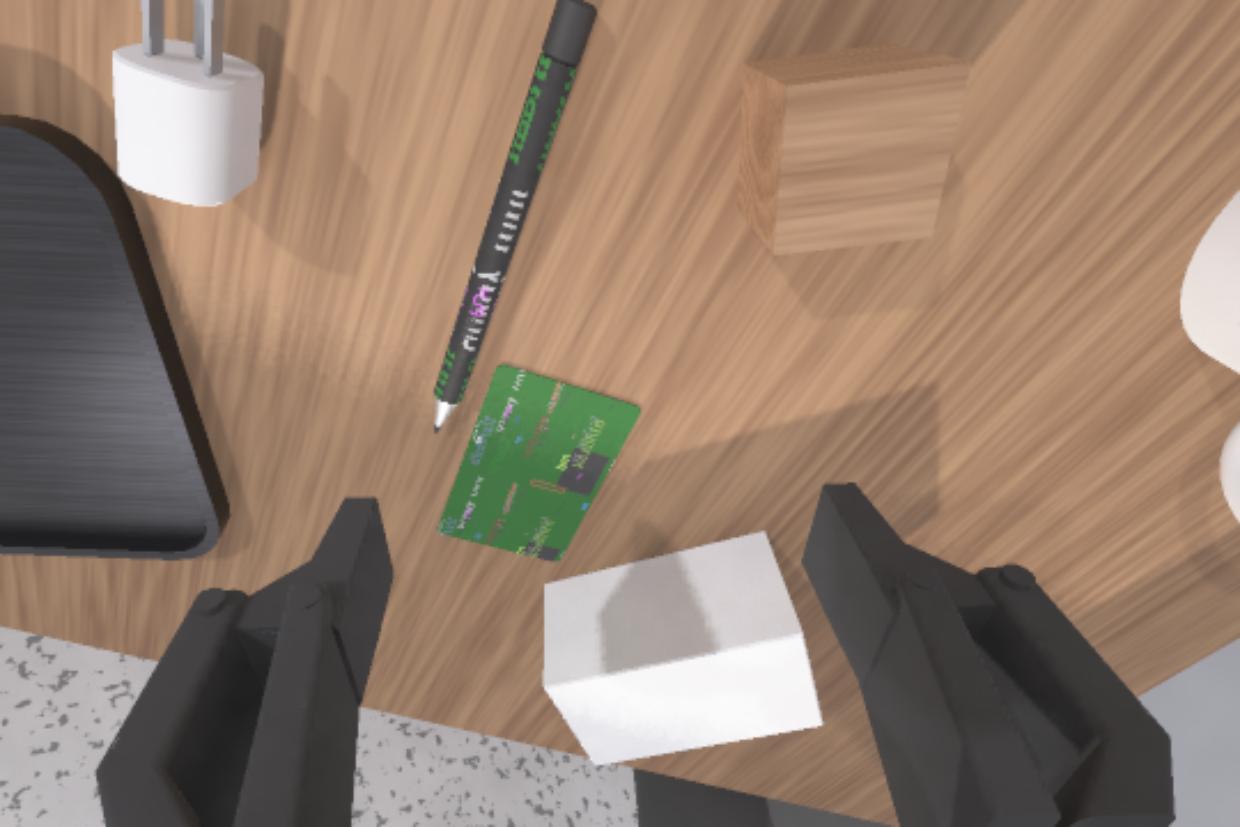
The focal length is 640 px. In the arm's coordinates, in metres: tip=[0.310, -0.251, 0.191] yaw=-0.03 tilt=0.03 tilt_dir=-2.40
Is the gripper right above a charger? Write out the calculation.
Charger: pixel (187, 111)
Where the gripper would land: (581, 321)
Gap right in the picture ≈ -0.088 m
Gap up in the picture ≈ 0.070 m
Picture right, in the arm's axes = (cos(yaw), sin(yaw)) = (cos(-0.03), sin(-0.03)) = (1.000, -0.030)
Picture up, in the arm's axes = (-sin(yaw), cos(yaw)) = (0.030, 1.000)
Move = gap right × picture right + gap up × picture up = -0.088 × (1.000, -0.030) + 0.070 × (0.030, 1.000) = (-0.086, 0.073) m
Goal = tip + move = (0.310, -0.251) + (-0.086, 0.073) = (0.224, -0.178) m
Distance to move = √((-0.086)² + 0.073²) = 0.113 m
Lined up (within 0.02 m)? 0.113 ≥ 0.02, so no
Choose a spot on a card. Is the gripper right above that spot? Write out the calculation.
Card: pixel (533, 462)
Where the gripper would land: (581, 321)
Gap right in the picture ≈ -0.017 m
Gap up in the picture ≈ -0.059 m
Picture right, in the arm's axes = (cos(yaw), sin(yaw)) = (cos(-0.03), sin(-0.03)) = (1.000, -0.030)
Picture up, in the arm's axes = (-sin(yaw), cos(yaw)) = (0.030, 1.000)
Move = gap right × picture right + gap up × picture up = -0.017 × (1.000, -0.030) + (-0.059) × (0.030, 1.000) = (-0.019, -0.058) m
Goal = tip + move = (0.310, -0.251) + (-0.019, -0.058) = (0.291, -0.309) m
Distance to move = √((-0.019)² + (-0.058)²) = 0.061 m
Lined up (within 0.02 m)? 0.061 ≥ 0.02, so no
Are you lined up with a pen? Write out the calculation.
Pen: pixel (515, 196)
Where the gripper would land: (581, 321)
Gap right in the picture ≈ -0.019 m
Gap up in the picture ≈ 0.043 m
Picture right, in the arm's axes = (cos(yaw), sin(yaw)) = (cos(-0.03), sin(-0.03)) = (1.000, -0.030)
Picture up, in the arm's axes = (-sin(yaw), cos(yaw)) = (0.030, 1.000)
Move = gap right × picture right + gap up × picture up = -0.019 × (1.000, -0.030) + 0.043 × (0.030, 1.000) = (-0.018, 0.044) m
Goal = tip + move = (0.310, -0.251) + (-0.018, 0.044) = (0.292, -0.207) m
Distance to move = √((-0.018)² + 0.044²) = 0.048 m
Lined up (within 0.02 m)? 0.048 ≥ 0.02, so no
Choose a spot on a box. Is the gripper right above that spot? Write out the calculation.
Box: pixel (678, 653)
Where the gripper would land: (581, 321)
Gap right in the picture ≈ 0.034 m
Gap up in the picture ≈ -0.111 m
Picture right, in the arm's axes = (cos(yaw), sin(yaw)) = (cos(-0.03), sin(-0.03)) = (1.000, -0.030)
Picture up, in the arm's axes = (-sin(yaw), cos(yaw)) = (0.030, 1.000)
Move = gap right × picture right + gap up × picture up = 0.034 × (1.000, -0.030) + (-0.111) × (0.030, 1.000) = (0.031, -0.112) m
Goal = tip + move = (0.310, -0.251) + (0.031, -0.112) = (0.341, -0.363) m
Distance to move = √(0.031² + (-0.112)²) = 0.116 m
Lined up (within 0.02 m)? 0.116 ≥ 0.02, so no
